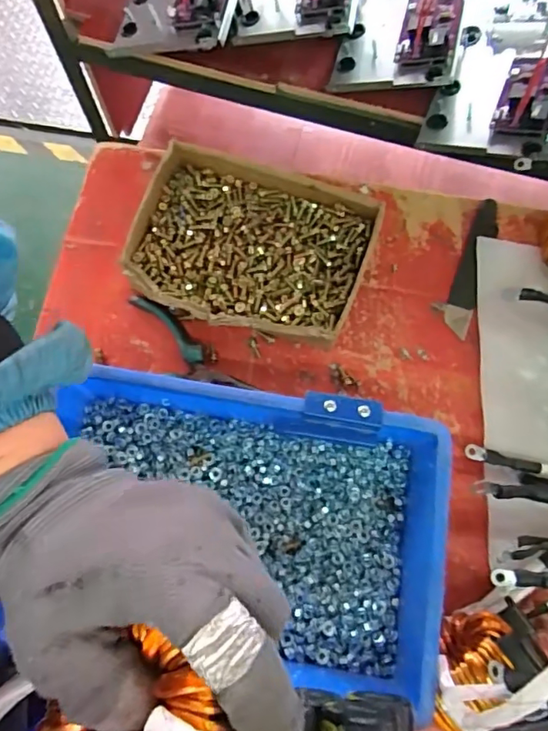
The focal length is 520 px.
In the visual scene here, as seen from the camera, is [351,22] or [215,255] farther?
[351,22]

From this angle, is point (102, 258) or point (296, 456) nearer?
point (296, 456)

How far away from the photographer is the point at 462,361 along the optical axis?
48.3 cm

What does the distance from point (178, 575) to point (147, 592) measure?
0.036 feet

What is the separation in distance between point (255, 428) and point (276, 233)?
0.640ft

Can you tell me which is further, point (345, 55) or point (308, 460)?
point (345, 55)

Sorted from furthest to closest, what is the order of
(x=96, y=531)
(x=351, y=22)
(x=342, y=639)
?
(x=351, y=22) > (x=342, y=639) > (x=96, y=531)

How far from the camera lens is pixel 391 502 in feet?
1.370

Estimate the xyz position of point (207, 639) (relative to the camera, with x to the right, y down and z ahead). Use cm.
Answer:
(-2.1, 8.5, 16.1)

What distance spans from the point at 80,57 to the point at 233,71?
0.884ft

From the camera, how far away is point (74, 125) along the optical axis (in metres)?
1.443

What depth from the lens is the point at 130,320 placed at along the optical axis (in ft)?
1.611

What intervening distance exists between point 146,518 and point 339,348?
0.321 meters

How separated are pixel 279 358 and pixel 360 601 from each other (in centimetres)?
21.4

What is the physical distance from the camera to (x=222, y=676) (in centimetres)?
15.9

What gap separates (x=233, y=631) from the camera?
0.535 ft

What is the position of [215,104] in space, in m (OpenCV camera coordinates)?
(-0.158, -0.699, 1.391)

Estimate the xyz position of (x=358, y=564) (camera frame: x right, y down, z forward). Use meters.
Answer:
(0.066, 0.157, 0.409)

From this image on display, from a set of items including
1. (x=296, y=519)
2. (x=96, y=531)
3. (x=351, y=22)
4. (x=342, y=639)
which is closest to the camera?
(x=96, y=531)

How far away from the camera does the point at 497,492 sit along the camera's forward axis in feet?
1.325

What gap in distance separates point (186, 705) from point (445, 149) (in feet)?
2.488

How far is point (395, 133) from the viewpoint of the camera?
2.676ft

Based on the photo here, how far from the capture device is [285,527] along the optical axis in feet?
1.400
